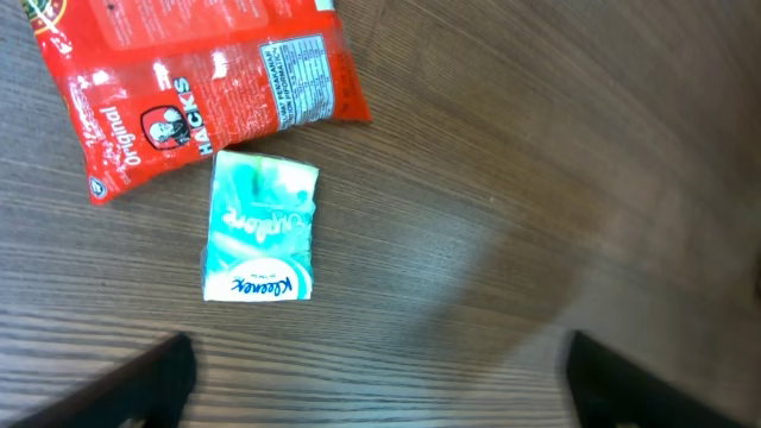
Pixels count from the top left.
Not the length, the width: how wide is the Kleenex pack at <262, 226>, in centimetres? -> Approximately 5.1 centimetres
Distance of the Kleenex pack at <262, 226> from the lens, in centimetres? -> Approximately 18.8 centimetres
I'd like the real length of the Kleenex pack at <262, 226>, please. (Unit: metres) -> Approximately 0.071 metres
